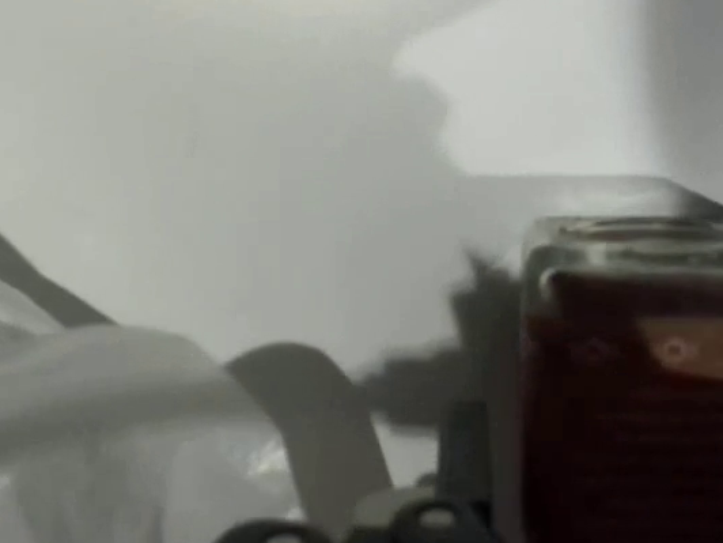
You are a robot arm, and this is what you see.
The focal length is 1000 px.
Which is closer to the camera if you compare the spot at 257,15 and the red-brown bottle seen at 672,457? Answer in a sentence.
Between the spot at 257,15 and the red-brown bottle seen at 672,457, the one that comes first in depth is the red-brown bottle seen at 672,457.

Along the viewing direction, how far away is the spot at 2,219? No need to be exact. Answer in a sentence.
The camera is separated from the spot at 2,219 by 20 cm.

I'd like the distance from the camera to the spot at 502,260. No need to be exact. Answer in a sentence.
The camera is separated from the spot at 502,260 by 19 cm.

